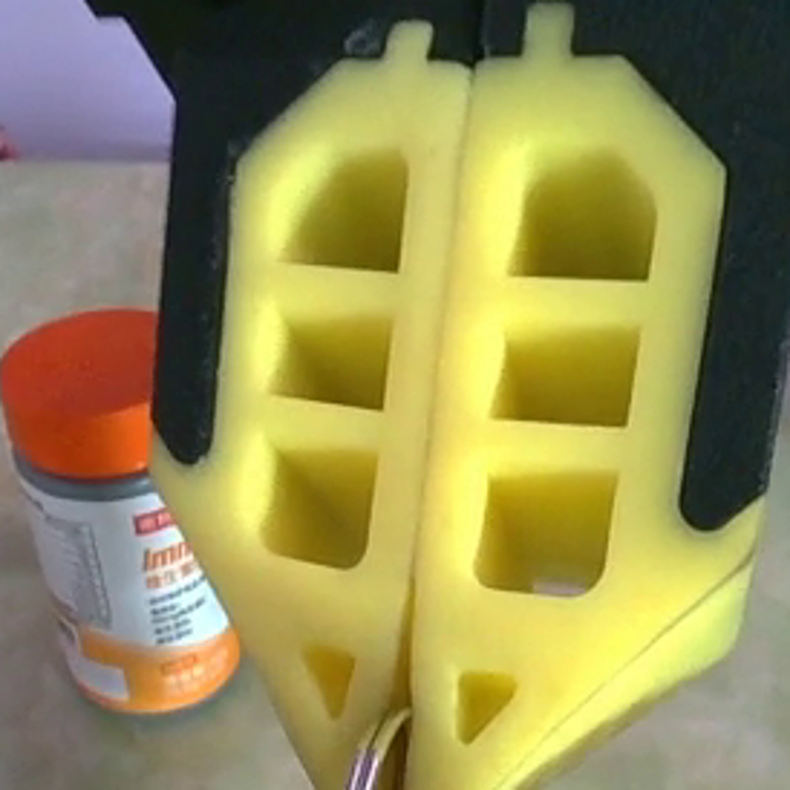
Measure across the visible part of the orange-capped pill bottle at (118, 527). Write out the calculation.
Physical size ≈ 11.2 cm
Opposite edges: (66, 319), (165, 710)
Size in the image = √((165 - 66)² + (710 - 319)²) = 403 px
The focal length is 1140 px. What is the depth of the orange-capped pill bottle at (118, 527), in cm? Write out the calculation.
Distance from the camera = focal length · physical size / size in the image = 1140 · 11.2 / 403 = 31.7 cm
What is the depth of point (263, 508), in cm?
9.7
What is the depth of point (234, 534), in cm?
9.6
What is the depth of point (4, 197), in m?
0.65
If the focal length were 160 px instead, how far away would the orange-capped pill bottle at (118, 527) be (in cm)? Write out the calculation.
Distance from the camera = focal length · physical size / size in the image = 160 · 11.2 / 403 = 4.4 cm
